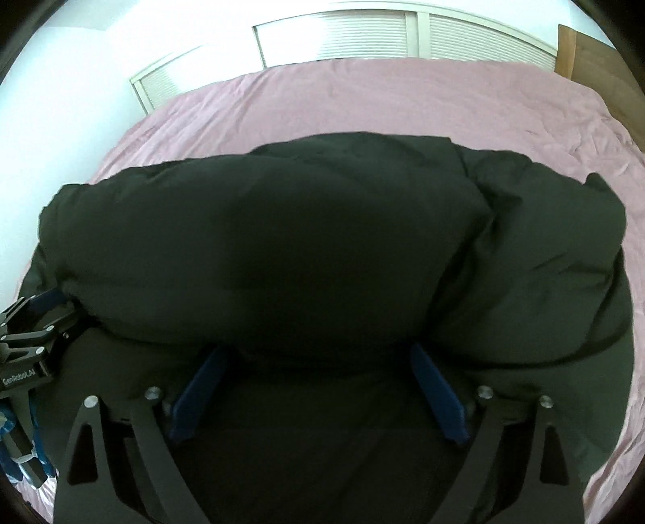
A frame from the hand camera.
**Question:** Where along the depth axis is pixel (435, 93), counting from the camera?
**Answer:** 389 mm.

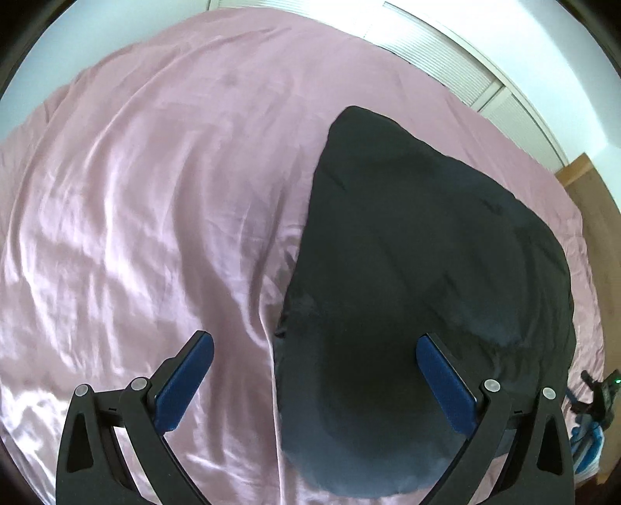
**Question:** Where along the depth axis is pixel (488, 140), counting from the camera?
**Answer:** 536 mm.

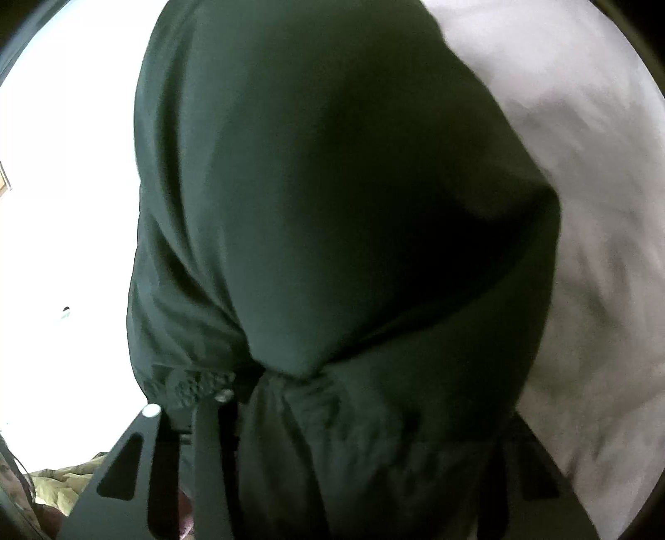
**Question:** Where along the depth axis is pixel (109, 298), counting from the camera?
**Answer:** 471 mm.

